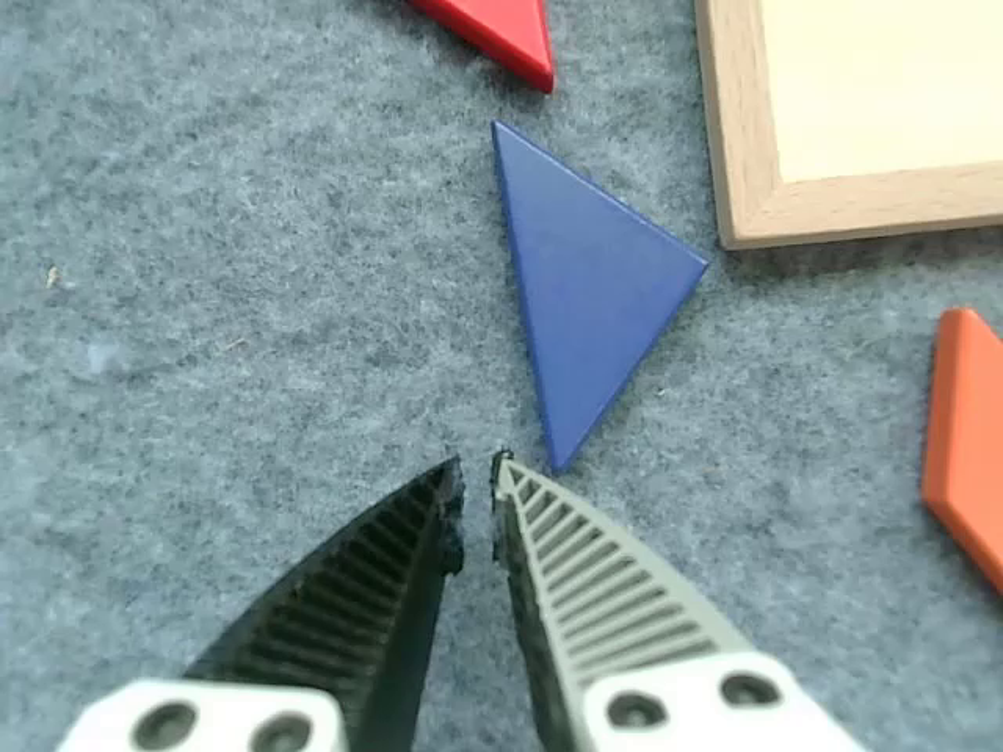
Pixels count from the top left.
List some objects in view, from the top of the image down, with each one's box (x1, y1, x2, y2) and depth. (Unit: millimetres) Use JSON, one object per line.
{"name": "red block", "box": [411, 0, 553, 92], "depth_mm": 129}
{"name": "wooden tray", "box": [696, 0, 1003, 249], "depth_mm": 132}
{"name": "blue triangle block", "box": [492, 121, 707, 472], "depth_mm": 126}
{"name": "orange block", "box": [923, 309, 1003, 592], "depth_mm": 121}

